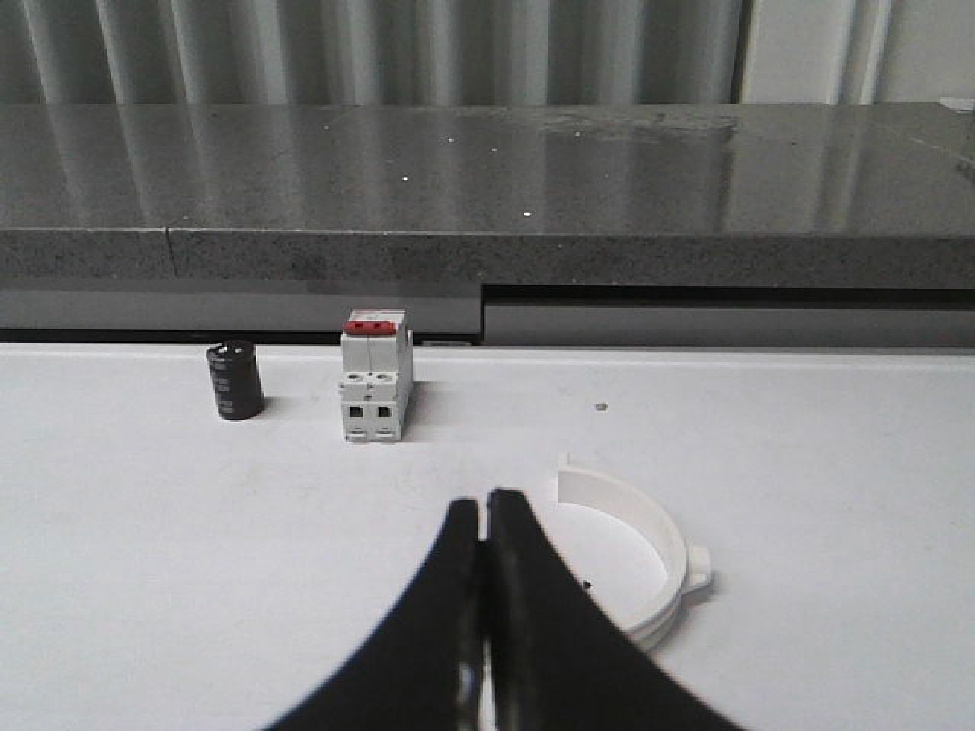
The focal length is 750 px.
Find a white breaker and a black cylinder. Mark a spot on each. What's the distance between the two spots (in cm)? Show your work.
White breaker: pixel (377, 341), depth ~ 46.2 cm
Black cylinder: pixel (232, 358), depth ~ 47.9 cm
Offset in the image plane ~ 9.5 cm
Depth offset = 47.9 - 46.2 = 1.7 cm
Straight-line distance = sqrt(offset in the image plane**2 + depth offset**2) = sqrt(9.5**2 + 1.7**2) = 9.7 cm
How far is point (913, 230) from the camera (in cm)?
53.6
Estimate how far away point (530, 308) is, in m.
0.587
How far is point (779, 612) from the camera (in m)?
0.346
